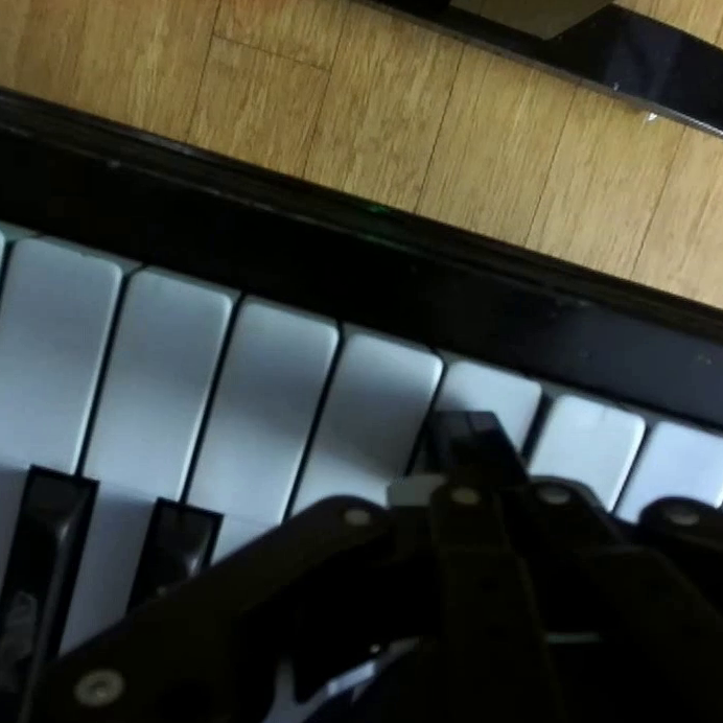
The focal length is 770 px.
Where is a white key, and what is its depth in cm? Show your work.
Pixel: (486, 388)
Endpoints: (442, 382), (535, 416)
Size in the image = sqrt((535 - 442)^2 + (416 - 382)^2) = 99 px
Physical size: about 2.2 cm
Depth = focal length * physical size / size in the image = 770 * 2.2 / 99 = 17.1 cm
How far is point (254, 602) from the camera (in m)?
0.099
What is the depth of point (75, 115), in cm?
21.7
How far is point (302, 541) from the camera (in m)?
0.113
